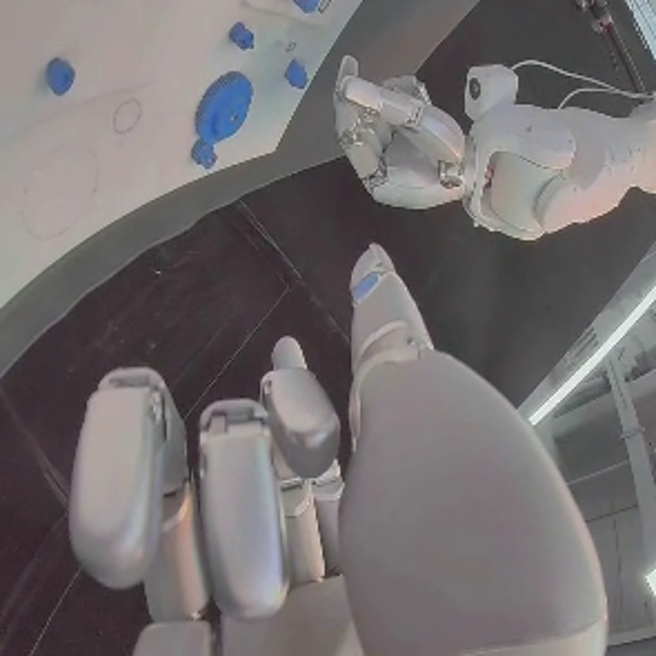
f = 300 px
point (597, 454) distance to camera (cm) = 197
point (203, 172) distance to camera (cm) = 33
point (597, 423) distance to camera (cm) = 207
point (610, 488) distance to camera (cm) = 174
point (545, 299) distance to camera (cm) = 100
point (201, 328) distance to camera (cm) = 88
